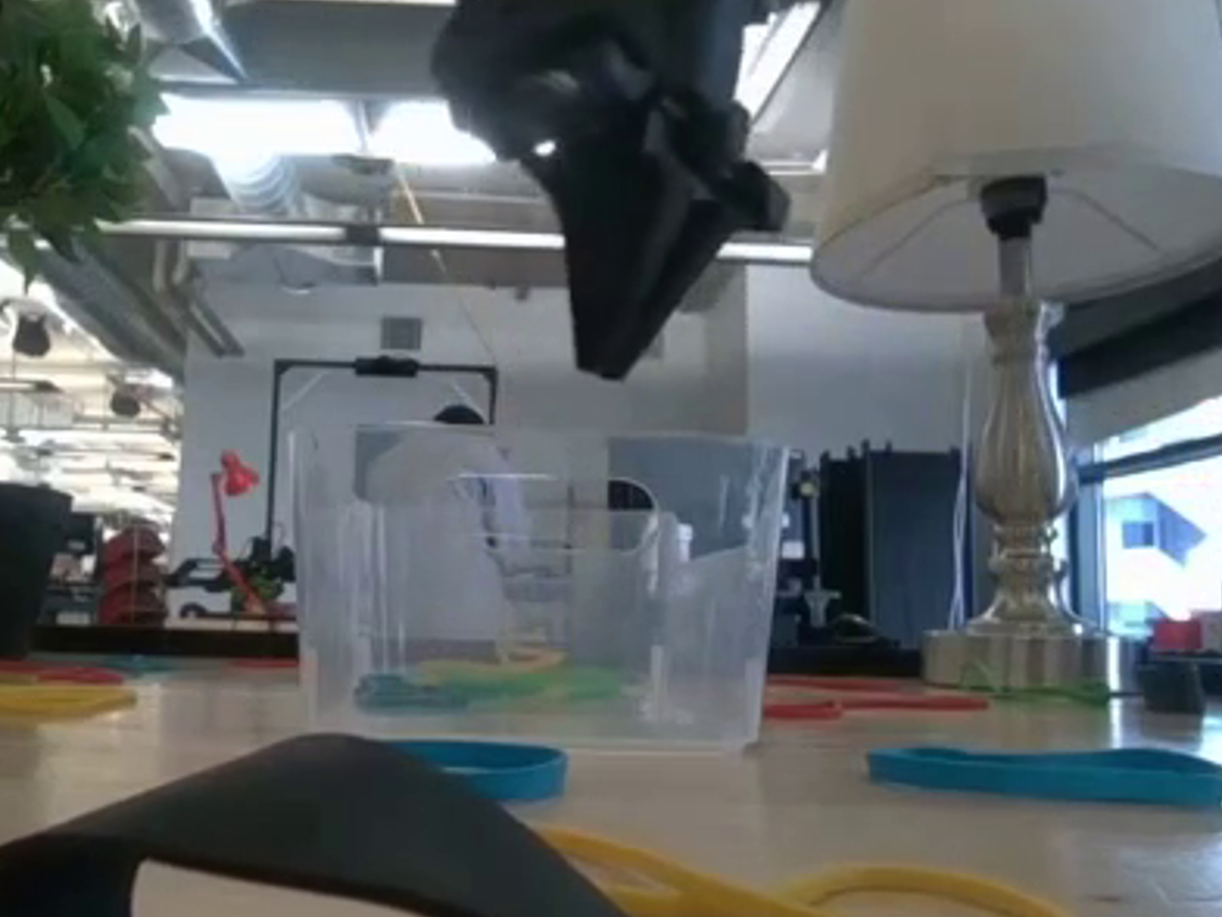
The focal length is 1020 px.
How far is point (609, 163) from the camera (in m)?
0.330
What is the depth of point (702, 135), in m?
0.378
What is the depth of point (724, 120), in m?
0.358
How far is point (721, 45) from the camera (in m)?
0.344
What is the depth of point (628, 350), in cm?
37.9
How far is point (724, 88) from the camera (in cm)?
34.8
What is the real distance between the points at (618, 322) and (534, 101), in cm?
9.7
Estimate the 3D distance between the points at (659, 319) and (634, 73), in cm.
10.7
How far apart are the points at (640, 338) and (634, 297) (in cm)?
2.5
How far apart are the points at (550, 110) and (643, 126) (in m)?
0.079
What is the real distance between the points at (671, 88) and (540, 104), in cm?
6.4
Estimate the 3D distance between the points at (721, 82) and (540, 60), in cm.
8.9
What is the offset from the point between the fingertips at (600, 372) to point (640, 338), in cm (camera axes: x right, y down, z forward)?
1.5, -1.3, -0.1
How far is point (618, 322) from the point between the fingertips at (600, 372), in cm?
2.6
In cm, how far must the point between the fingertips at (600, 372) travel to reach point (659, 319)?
3.0
